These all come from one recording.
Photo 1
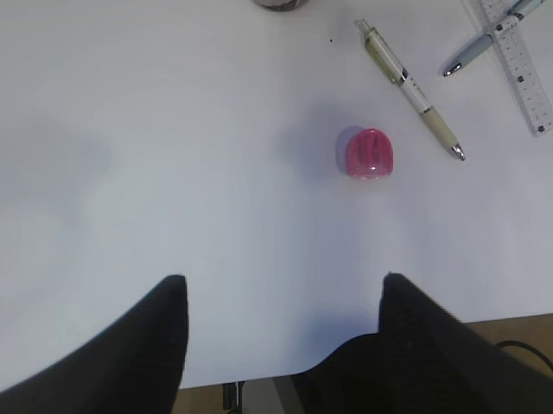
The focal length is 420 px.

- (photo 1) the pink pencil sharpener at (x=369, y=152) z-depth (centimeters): 35
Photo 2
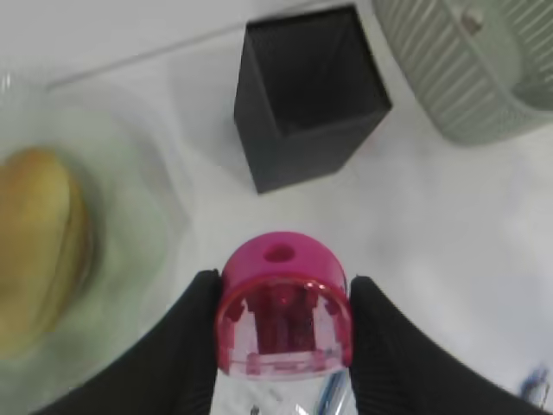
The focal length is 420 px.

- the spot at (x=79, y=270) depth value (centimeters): 27
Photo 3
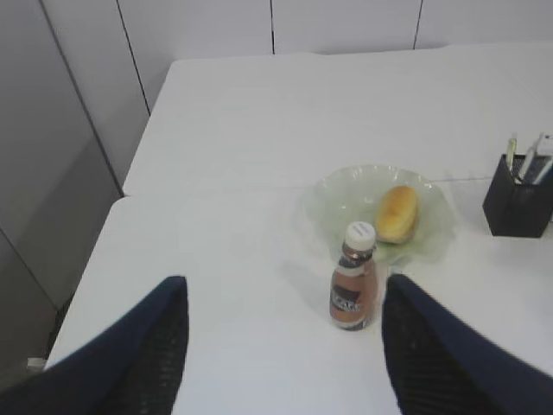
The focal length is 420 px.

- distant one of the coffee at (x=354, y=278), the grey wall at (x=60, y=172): grey wall
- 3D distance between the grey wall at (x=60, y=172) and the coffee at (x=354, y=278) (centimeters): 107
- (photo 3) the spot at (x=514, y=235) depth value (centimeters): 66
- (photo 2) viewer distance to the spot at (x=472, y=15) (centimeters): 38
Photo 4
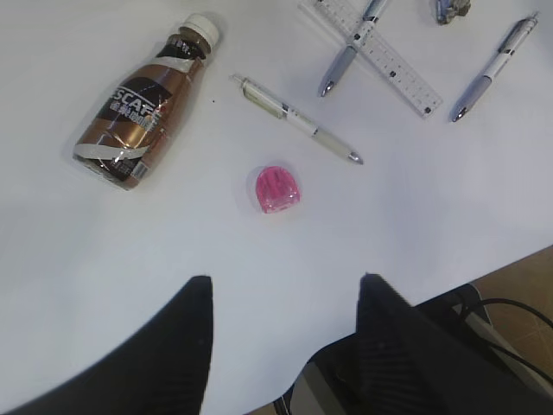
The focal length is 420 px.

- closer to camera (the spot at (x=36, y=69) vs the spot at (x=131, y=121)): spot at (x=131, y=121)
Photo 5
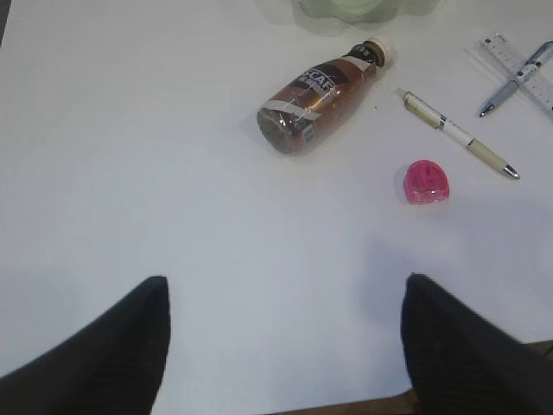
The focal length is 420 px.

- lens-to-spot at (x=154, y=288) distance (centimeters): 11
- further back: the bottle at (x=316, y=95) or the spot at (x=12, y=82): spot at (x=12, y=82)
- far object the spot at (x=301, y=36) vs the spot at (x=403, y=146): spot at (x=301, y=36)
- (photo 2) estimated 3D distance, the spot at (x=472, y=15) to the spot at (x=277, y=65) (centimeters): 21
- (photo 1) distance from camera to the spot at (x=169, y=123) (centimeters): 34
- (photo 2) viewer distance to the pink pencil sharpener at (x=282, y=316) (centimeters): 10
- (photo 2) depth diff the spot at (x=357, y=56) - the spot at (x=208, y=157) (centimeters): -6
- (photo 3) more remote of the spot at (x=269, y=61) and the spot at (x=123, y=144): spot at (x=123, y=144)
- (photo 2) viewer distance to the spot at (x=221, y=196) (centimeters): 33
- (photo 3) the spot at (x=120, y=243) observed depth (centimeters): 70
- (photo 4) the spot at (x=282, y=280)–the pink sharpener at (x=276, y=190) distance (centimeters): 8
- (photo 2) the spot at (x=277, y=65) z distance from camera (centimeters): 30
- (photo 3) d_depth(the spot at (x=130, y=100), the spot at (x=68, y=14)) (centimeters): 17
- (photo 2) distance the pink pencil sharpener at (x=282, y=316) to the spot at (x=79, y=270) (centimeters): 21
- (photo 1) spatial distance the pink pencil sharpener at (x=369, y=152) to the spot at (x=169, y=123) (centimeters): 16
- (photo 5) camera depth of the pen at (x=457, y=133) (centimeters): 43
